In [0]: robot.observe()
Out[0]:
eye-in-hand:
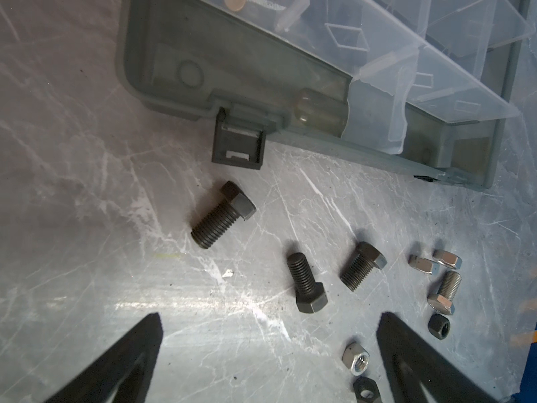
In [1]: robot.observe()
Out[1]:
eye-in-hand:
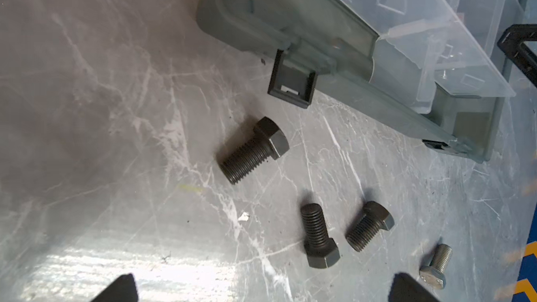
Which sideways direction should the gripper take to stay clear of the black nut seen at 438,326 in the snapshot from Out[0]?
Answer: left
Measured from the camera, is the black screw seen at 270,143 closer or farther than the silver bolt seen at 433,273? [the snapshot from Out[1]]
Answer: closer
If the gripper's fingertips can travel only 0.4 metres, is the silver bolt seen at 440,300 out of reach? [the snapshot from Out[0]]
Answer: no
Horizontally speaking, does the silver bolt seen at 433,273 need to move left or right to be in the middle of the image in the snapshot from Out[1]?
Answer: left
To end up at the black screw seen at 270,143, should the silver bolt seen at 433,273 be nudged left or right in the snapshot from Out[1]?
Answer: left
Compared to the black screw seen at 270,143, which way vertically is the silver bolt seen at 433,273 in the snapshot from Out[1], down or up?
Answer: down
